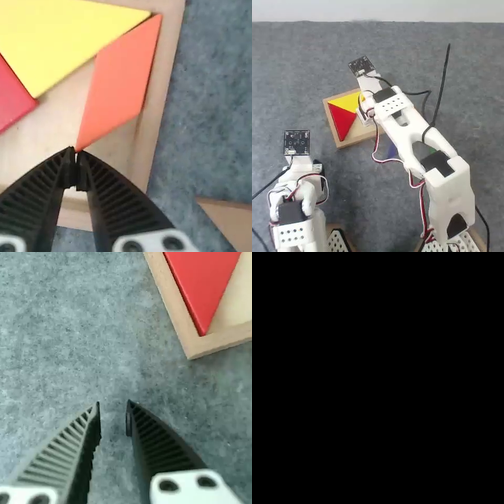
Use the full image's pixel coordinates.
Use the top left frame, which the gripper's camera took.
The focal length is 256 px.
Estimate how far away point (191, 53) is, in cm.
13.2
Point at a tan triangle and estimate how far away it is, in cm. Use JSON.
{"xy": [235, 223], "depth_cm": 13.2}
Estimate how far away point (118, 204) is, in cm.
9.0
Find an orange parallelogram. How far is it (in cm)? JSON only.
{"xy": [118, 86], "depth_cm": 12.5}
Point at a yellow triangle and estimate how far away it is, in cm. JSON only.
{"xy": [44, 36], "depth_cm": 12.3}
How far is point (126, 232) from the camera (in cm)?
7.9
